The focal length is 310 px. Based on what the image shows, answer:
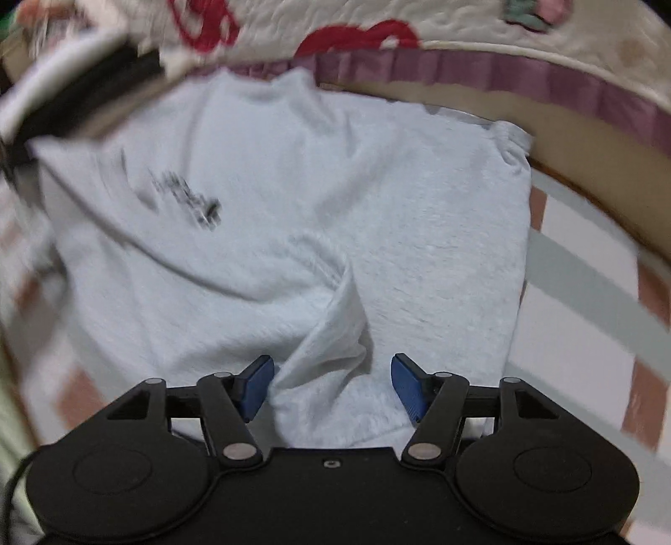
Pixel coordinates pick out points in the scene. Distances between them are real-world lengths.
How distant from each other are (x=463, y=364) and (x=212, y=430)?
6.36 inches

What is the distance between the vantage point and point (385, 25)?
26.5 centimetres

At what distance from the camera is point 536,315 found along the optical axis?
19.6cm

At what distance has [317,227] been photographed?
238 millimetres

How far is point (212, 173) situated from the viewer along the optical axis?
0.930 ft

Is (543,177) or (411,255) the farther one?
(543,177)

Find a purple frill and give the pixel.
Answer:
[503, 71]

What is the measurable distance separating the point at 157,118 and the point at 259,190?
32.0 centimetres

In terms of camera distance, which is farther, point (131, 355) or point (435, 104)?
point (435, 104)

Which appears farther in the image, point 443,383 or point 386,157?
point 386,157

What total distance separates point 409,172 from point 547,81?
0.190 meters

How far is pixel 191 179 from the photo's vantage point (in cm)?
28.1

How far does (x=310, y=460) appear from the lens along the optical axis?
5.5 cm

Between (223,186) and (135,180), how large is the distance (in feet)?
0.441

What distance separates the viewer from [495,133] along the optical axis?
295 millimetres

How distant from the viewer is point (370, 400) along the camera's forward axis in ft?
0.515

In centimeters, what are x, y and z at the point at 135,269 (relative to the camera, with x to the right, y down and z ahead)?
(-14.8, -1.5, 20.5)

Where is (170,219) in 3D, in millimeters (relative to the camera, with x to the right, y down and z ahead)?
(-143, -63, 248)
